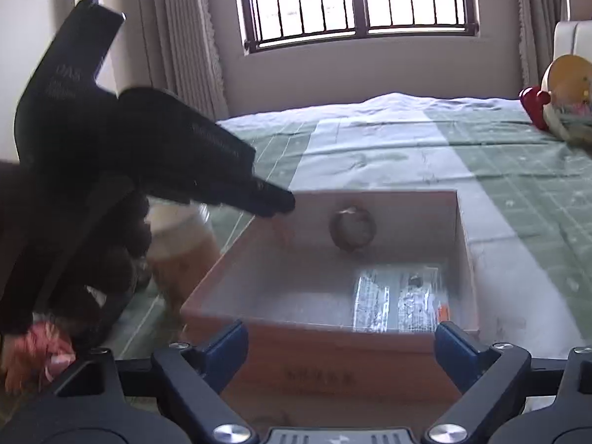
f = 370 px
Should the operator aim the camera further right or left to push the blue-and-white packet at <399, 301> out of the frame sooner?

Left.

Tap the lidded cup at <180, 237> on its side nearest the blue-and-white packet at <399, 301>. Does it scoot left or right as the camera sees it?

Left.

